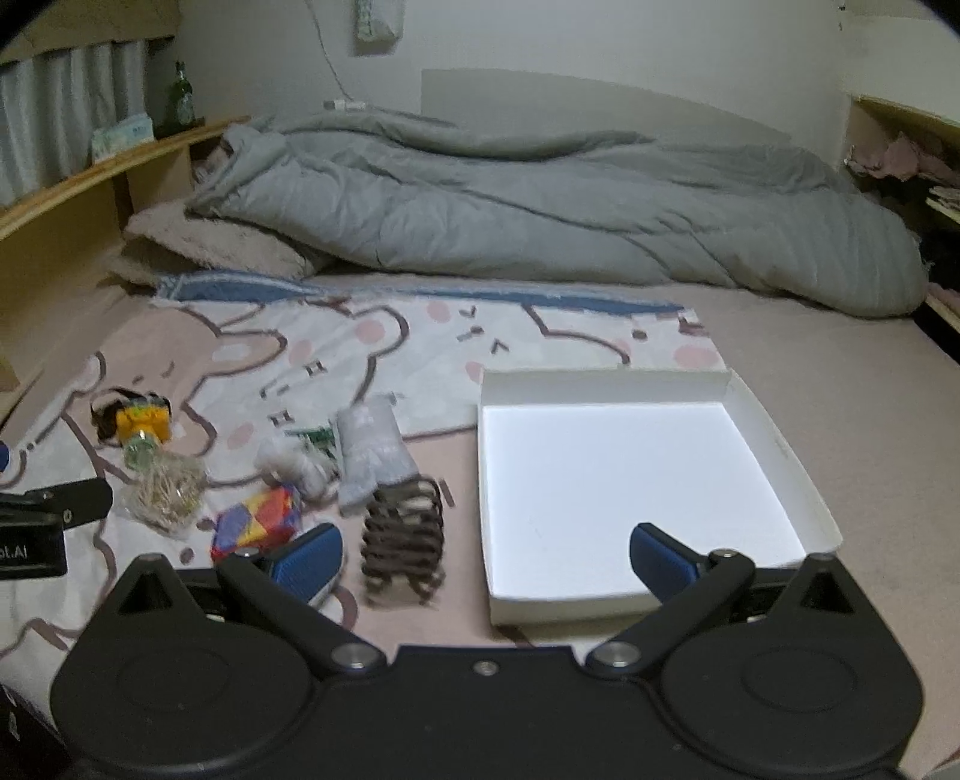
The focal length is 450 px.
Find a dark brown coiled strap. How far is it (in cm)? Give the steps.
Pixel: (405, 524)
Opposite edges: (362, 538), (443, 539)
Apparent size = √((443 − 362)² + (539 − 538)²) = 81 px
True size ≈ 6.3 cm
Depth = focal length × true size ÷ apparent size = 450 × 6.3 ÷ 81 = 35.0 cm
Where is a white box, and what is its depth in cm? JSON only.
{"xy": [585, 456], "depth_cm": 46.0}
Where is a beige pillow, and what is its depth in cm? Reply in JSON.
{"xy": [228, 245], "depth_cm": 68.7}
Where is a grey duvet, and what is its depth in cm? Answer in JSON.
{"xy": [381, 191], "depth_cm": 79.6}
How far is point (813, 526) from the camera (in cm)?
34.4
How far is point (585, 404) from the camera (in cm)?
51.7
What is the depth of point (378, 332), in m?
0.609
